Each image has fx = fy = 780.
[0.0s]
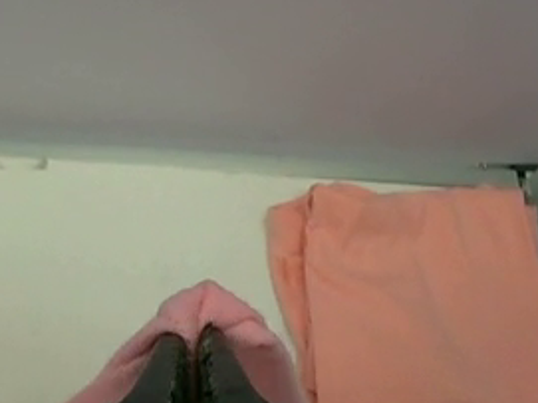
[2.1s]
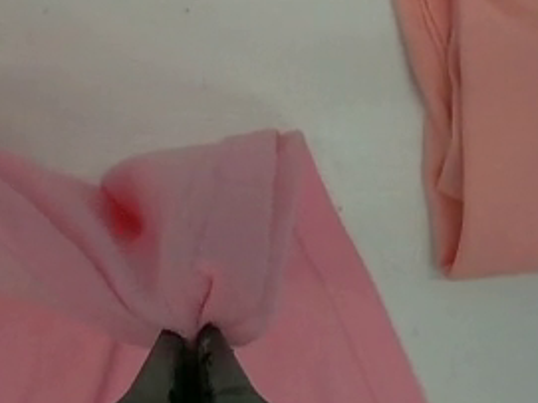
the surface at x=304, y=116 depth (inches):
15.0
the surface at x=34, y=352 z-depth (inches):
13.9
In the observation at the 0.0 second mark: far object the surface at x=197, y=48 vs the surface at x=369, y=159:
surface at x=369, y=159
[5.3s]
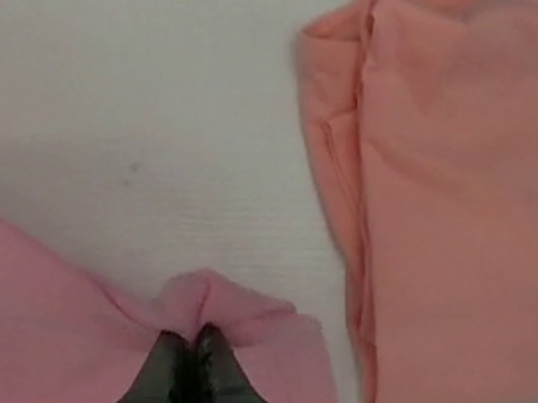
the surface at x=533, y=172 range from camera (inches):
16.0
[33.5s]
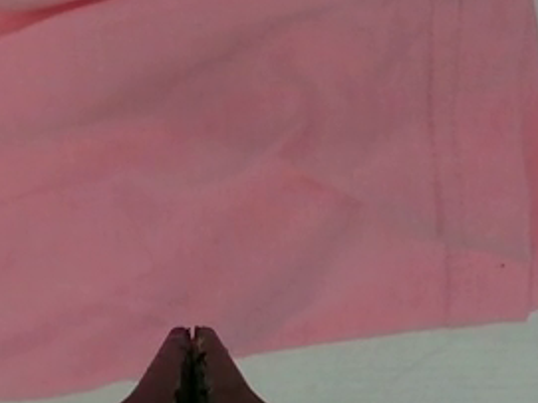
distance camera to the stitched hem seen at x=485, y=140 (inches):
8.1
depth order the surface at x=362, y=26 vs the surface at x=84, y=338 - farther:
surface at x=84, y=338
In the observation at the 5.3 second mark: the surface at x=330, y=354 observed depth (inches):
16.2
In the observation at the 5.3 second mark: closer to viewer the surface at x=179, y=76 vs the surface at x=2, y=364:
surface at x=2, y=364
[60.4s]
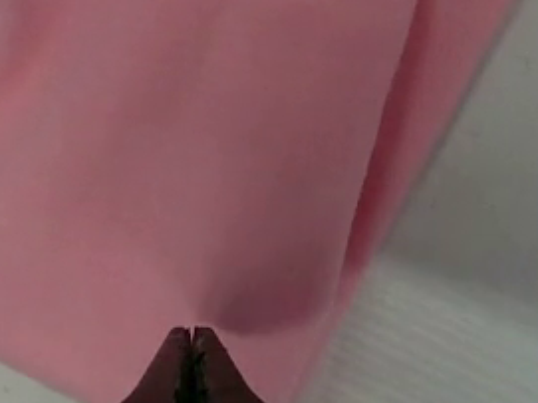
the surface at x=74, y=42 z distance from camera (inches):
6.2
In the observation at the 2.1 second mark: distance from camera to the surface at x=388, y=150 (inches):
15.2
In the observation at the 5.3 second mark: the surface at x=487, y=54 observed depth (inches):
16.0
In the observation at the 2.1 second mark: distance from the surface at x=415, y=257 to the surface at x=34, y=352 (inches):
7.4
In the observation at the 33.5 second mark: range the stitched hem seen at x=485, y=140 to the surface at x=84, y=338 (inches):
5.6
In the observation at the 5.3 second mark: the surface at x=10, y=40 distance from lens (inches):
16.6
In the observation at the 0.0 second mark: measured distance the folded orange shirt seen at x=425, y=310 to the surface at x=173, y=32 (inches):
12.0
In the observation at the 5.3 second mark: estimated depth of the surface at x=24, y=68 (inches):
16.5
